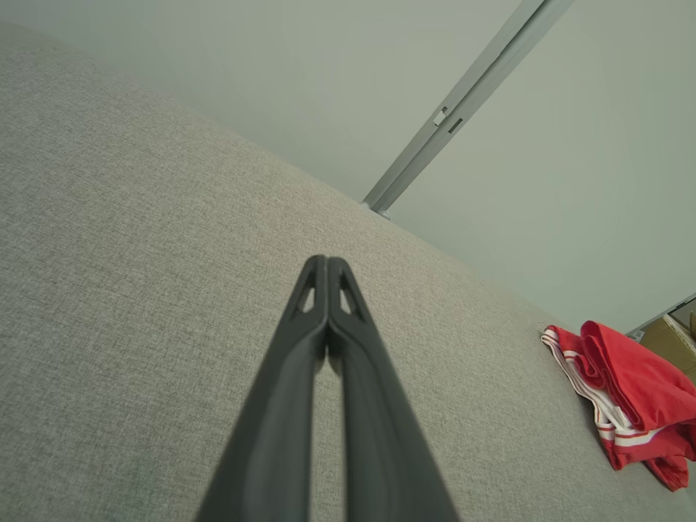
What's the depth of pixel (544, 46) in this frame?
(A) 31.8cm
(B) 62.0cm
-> (B)
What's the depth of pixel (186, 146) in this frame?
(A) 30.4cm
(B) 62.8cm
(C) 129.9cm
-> (A)
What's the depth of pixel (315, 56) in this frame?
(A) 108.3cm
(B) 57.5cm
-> (B)
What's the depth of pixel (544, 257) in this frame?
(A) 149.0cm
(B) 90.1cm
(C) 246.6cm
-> (B)
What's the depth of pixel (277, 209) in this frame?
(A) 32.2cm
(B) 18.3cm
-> (A)
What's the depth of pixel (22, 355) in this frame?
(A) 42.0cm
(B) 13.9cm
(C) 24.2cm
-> (B)
